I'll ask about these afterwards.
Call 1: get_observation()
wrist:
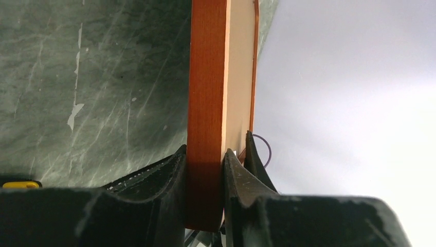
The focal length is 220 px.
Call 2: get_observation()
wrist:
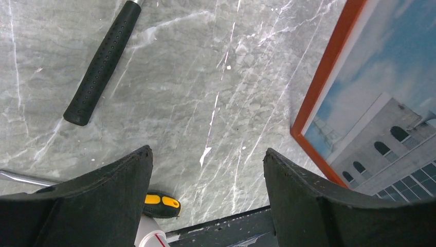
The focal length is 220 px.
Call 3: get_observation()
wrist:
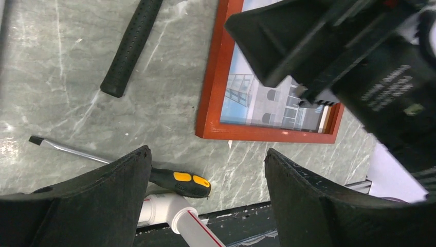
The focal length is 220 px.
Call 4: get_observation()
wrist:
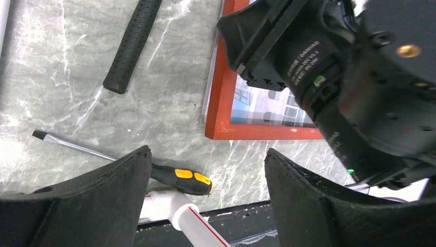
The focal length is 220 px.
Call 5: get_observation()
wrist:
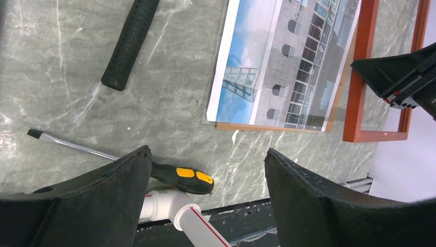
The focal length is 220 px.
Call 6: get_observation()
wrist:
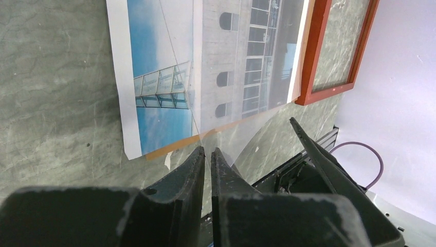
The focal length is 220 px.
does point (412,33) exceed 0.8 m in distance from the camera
no
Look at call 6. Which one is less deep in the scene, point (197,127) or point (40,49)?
point (40,49)
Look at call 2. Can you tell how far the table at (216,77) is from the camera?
0.308 m
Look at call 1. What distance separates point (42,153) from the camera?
0.230 m
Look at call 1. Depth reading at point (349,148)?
0.703 m
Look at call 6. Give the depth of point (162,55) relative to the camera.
0.190 m
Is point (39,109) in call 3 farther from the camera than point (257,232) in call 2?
no
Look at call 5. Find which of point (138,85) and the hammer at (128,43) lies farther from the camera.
point (138,85)
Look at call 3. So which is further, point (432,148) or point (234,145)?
point (234,145)
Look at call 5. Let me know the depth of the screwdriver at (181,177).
0.256 m
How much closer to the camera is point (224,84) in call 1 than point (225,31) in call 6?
0.115 m
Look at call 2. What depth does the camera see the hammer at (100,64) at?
0.205 m
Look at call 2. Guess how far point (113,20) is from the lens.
0.213 m
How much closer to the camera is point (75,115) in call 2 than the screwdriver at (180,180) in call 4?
0.061 m
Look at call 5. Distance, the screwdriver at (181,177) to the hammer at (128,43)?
0.150 m
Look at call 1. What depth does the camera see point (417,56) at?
0.593 m
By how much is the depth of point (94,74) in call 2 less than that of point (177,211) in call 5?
0.034 m
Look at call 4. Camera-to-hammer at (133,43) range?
0.208 m
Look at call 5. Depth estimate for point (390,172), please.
0.703 m
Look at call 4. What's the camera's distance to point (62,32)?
0.187 m
